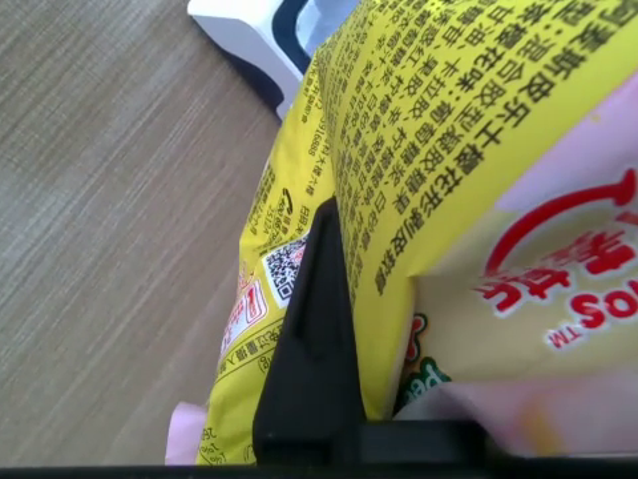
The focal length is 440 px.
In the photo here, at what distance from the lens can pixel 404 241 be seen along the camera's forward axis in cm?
6.2

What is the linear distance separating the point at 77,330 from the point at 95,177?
91 millimetres

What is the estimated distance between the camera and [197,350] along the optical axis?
1.069 feet

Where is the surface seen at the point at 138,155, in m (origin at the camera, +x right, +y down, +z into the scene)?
(-0.100, -0.047, 0.241)

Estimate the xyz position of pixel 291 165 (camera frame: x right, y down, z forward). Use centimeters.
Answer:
(-0.8, -2.1, 12.0)

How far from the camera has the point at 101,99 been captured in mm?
217

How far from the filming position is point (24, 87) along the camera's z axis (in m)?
0.19

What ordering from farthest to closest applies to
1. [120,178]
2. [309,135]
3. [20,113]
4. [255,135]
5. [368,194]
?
1. [255,135]
2. [120,178]
3. [20,113]
4. [309,135]
5. [368,194]

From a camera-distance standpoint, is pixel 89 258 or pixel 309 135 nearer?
pixel 309 135

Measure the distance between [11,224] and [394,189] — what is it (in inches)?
8.40

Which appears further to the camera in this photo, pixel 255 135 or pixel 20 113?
pixel 255 135

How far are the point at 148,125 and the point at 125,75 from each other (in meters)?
0.03

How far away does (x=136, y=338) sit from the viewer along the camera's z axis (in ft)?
0.93

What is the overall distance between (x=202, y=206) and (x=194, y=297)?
67 mm

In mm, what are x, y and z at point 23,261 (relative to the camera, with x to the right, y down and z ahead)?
(-148, 11, 216)

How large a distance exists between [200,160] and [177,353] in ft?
0.46

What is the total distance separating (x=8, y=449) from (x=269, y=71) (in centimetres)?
26.1

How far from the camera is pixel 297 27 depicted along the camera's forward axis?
23.0cm

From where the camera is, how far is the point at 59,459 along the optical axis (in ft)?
0.86

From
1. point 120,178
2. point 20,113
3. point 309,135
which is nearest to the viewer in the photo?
point 309,135

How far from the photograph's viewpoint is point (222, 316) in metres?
0.33

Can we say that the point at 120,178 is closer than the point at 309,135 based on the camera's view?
No

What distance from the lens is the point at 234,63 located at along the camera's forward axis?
0.26 meters
